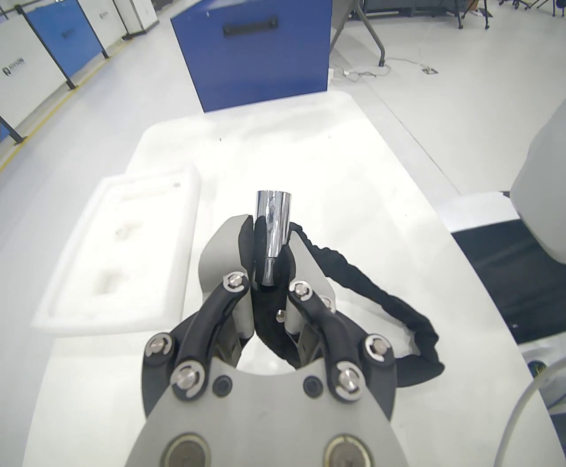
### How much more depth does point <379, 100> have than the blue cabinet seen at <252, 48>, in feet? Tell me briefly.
3.8 feet behind.

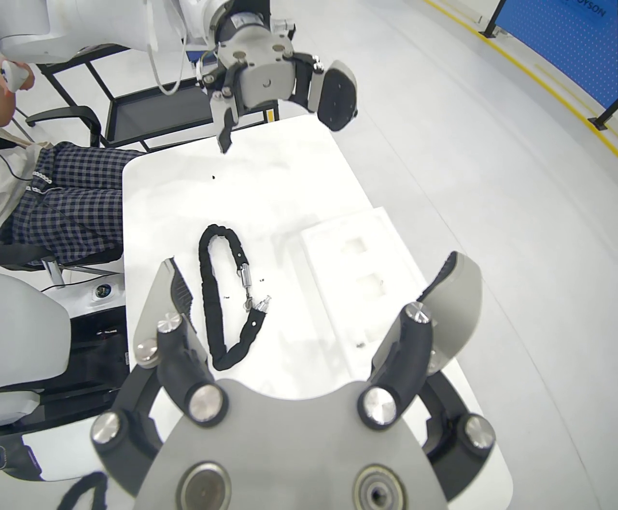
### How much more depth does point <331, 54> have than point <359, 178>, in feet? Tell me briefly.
1.8 feet behind.

